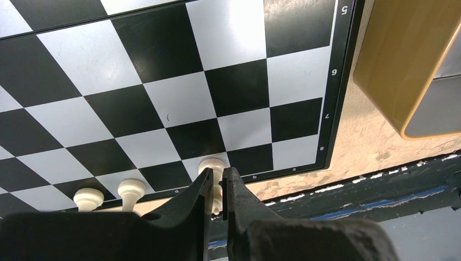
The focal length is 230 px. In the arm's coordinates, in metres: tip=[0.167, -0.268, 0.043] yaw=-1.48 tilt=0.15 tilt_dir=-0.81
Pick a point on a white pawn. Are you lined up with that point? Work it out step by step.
White pawn: pixel (131, 187)
Where the gripper would land: (219, 153)
Error right in the image ≈ -0.064 m
Error up in the image ≈ -0.023 m
Image right, in the arm's axes = (cos(yaw), sin(yaw)) = (cos(-1.48), sin(-1.48)) = (0.091, -0.996)
Image up, in the arm's axes = (-sin(yaw), cos(yaw)) = (0.996, 0.091)
Move = error right × image right + error up × image up = -0.064 × (0.091, -0.996) + (-0.023) × (0.996, 0.091) = (-0.029, 0.062) m
Goal = tip + move = (0.167, -0.268) + (-0.029, 0.062) = (0.138, -0.206) m
Length of the move = √((-0.029)² + 0.062²) = 0.068 m
Lined up (within 0.02 m)? 0.068 ≥ 0.02, so no
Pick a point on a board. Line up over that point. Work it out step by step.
Board: pixel (151, 86)
Where the gripper would land: (219, 153)
Error right in the image ≈ -0.033 m
Error up in the image ≈ 0.056 m
Image right, in the arm's axes = (cos(yaw), sin(yaw)) = (cos(-1.48), sin(-1.48)) = (0.091, -0.996)
Image up, in the arm's axes = (-sin(yaw), cos(yaw)) = (0.996, 0.091)
Move = error right × image right + error up × image up = -0.033 × (0.091, -0.996) + 0.056 × (0.996, 0.091) = (0.053, 0.038) m
Goal = tip + move = (0.167, -0.268) + (0.053, 0.038) = (0.220, -0.230) m
Length of the move = √(0.053² + 0.038²) = 0.065 m
Lined up already (within 0.02 m)? 0.065 ≥ 0.02, so no
